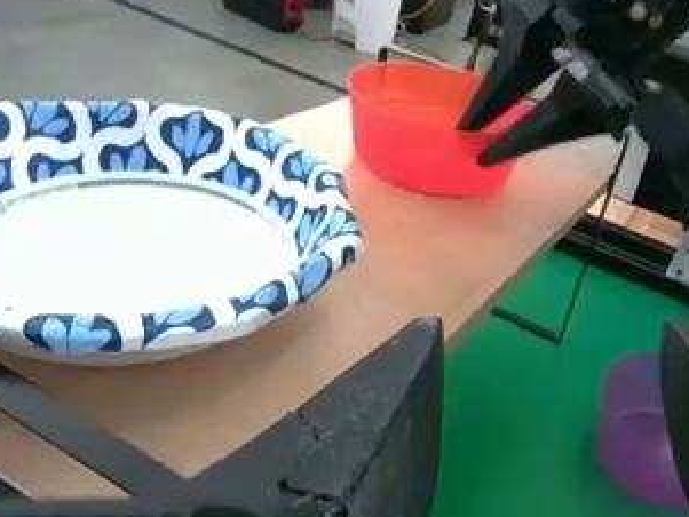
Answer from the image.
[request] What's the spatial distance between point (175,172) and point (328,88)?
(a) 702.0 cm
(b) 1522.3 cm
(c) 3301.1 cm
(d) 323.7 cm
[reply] d
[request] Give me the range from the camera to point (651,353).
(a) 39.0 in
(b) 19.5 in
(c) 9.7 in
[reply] b
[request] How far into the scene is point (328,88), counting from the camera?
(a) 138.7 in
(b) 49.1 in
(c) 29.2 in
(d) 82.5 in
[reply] a
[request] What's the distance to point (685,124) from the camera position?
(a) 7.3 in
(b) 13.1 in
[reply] b
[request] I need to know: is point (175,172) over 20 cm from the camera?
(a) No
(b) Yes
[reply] b
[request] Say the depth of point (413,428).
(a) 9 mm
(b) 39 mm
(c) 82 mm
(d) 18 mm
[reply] c
